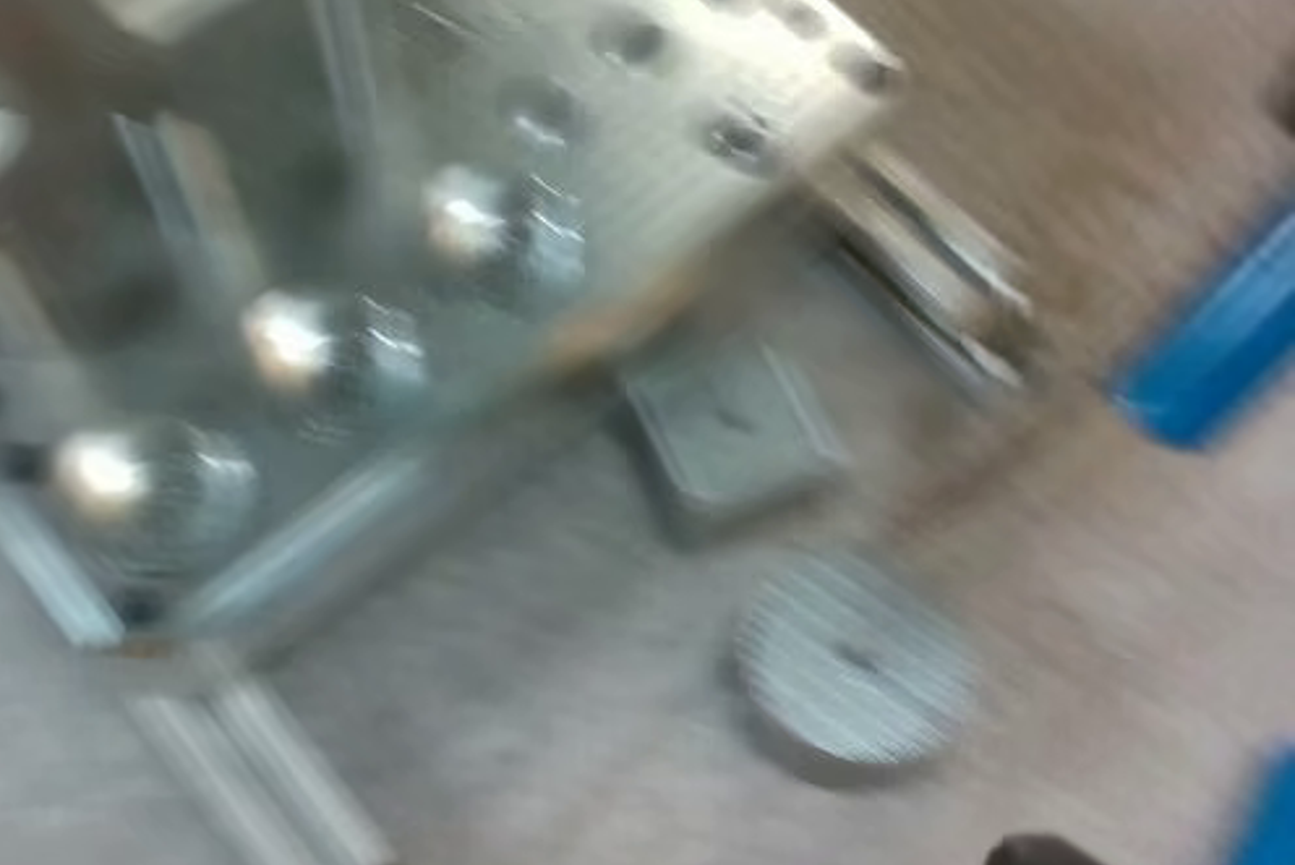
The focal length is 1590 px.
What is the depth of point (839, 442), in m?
0.420
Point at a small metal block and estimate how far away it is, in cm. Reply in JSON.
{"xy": [740, 442], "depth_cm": 39.0}
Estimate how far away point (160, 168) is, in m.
0.378
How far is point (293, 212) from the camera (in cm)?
38.8
